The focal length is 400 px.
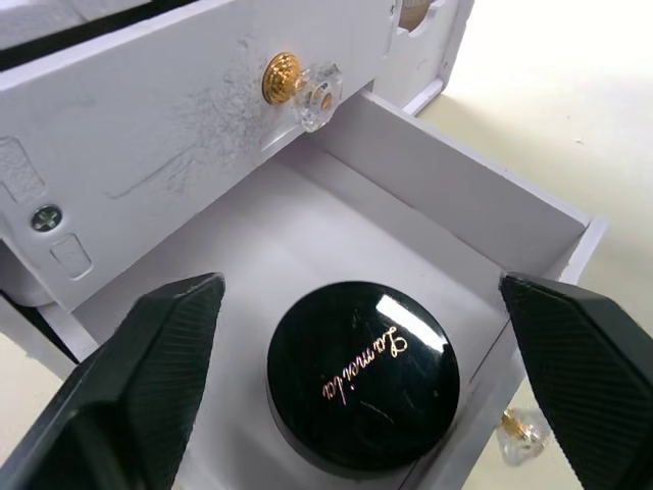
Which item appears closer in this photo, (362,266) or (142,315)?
(142,315)

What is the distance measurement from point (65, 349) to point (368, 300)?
0.073m

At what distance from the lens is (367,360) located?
0.085m

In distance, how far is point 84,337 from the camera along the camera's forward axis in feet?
0.306

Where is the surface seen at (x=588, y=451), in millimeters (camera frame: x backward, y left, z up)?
(-63, -42, -34)

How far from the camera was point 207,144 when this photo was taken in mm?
99

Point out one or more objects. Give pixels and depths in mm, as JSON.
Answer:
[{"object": "black compact", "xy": [358, 373], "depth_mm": 84}]

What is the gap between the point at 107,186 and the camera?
0.267 ft

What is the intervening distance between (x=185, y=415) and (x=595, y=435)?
6.8cm

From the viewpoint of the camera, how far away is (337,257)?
6.68 inches

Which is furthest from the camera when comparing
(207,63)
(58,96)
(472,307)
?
(472,307)

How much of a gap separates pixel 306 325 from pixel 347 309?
0.010m

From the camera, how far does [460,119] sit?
25.2 cm

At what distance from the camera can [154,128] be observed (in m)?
0.084

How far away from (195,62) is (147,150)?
0.070ft

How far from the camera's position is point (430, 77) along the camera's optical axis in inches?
9.49

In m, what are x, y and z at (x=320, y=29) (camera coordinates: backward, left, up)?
(-0.113, 0.001, 0.060)

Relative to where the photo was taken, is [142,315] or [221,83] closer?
[142,315]
